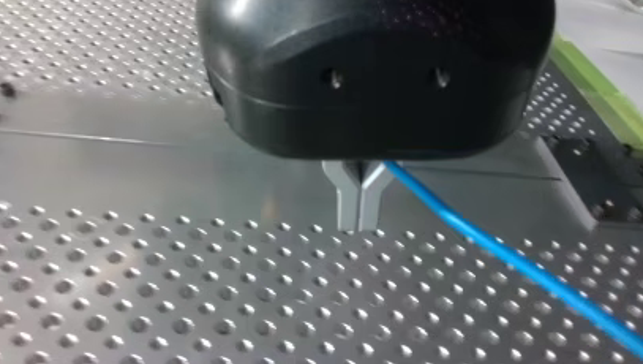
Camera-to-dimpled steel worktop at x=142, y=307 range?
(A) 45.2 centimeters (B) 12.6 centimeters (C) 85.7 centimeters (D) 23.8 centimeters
(D)

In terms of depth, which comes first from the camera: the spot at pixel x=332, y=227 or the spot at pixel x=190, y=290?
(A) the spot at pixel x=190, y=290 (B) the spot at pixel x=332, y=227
(A)

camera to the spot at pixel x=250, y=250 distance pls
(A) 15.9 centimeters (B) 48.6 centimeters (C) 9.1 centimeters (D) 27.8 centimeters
(D)

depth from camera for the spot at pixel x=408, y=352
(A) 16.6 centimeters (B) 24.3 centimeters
(B)

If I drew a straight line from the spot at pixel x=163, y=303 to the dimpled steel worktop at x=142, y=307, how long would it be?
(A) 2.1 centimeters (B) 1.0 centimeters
(B)

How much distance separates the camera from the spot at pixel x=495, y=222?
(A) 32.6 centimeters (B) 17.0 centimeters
(A)

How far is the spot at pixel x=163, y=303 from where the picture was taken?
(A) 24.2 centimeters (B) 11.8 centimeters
(A)

